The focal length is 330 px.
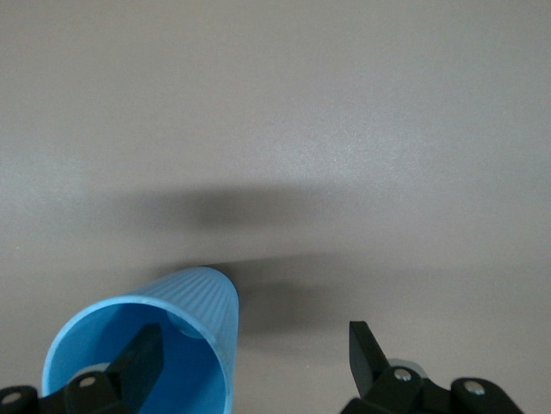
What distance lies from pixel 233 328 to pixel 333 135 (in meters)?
0.14

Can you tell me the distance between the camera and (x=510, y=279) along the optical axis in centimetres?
23.6

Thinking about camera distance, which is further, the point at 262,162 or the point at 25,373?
the point at 25,373

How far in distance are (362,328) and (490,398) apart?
0.174ft

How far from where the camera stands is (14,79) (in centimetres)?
24.0

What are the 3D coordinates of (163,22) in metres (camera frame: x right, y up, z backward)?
(-0.081, 0.130, -0.232)

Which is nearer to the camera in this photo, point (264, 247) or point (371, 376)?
point (371, 376)

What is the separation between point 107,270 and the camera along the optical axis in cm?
24.9

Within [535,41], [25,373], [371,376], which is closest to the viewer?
[371,376]

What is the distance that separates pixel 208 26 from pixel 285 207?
13.7 centimetres

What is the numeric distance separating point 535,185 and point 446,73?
100 millimetres

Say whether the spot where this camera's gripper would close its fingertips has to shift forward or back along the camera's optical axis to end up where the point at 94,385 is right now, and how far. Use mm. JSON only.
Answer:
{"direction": "back", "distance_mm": 61}

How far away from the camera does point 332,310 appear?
0.24 m

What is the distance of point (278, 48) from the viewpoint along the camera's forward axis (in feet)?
0.76

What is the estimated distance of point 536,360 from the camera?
24.0cm

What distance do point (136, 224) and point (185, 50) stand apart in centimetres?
13.0

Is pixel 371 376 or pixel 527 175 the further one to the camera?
pixel 527 175

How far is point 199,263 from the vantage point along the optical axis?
246mm

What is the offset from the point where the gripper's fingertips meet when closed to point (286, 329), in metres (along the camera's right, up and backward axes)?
(0.017, -0.030, -0.083)

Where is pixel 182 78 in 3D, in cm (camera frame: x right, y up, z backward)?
(-6.7, 9.2, -23.5)

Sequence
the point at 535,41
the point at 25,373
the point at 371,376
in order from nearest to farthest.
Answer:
the point at 371,376, the point at 535,41, the point at 25,373

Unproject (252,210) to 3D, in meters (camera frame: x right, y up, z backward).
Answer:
(-0.018, -0.001, -0.240)

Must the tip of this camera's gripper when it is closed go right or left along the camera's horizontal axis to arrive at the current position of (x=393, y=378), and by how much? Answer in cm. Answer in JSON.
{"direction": "right", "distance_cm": 4.7}

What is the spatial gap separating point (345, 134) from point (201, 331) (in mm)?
160

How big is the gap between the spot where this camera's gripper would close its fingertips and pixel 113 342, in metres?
0.08

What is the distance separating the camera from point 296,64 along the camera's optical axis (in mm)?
231

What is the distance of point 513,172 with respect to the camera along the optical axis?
0.756ft
